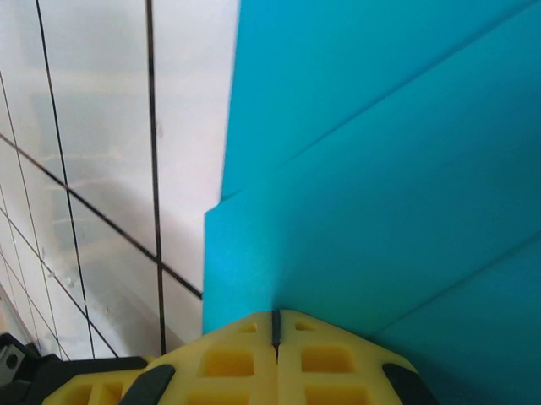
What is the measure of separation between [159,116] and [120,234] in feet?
0.24

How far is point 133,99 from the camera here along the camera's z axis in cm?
11.9

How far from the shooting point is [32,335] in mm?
455

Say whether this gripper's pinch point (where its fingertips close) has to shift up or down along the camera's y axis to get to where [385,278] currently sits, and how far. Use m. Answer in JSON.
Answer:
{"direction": "up", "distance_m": 0.019}

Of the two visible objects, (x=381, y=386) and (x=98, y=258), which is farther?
(x=98, y=258)

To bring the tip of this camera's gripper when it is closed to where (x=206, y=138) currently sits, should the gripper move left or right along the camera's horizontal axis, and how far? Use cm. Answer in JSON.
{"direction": "left", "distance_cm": 2.1}

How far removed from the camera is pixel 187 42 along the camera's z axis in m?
0.09

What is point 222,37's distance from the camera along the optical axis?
3.27 inches

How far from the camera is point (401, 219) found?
0.06 metres

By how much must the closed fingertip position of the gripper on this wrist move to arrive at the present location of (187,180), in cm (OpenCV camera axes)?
(-2.9, -4.3, 1.6)

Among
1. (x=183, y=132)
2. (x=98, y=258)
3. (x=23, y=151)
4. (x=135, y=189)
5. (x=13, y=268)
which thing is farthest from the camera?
(x=13, y=268)

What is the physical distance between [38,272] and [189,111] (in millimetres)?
306

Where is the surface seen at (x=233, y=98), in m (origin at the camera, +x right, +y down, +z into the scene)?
(-0.009, -0.027, 0.085)

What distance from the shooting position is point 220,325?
115mm

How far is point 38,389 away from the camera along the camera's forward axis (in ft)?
0.39

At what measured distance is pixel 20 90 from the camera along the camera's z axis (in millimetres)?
210

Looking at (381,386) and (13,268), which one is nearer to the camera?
(381,386)

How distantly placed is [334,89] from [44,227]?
270 mm

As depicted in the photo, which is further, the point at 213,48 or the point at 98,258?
the point at 98,258

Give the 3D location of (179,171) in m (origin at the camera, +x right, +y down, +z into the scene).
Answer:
(-0.030, -0.011, 0.111)

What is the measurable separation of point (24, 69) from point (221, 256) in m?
0.18

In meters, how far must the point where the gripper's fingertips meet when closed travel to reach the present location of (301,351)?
0.03

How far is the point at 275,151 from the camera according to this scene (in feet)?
0.26

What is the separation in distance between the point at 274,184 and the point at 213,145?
2.6 cm

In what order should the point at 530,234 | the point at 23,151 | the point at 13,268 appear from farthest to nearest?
the point at 13,268, the point at 23,151, the point at 530,234

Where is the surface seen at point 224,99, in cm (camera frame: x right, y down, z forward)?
(-1.2, -2.8, 8.8)

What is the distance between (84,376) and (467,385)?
12.7 cm
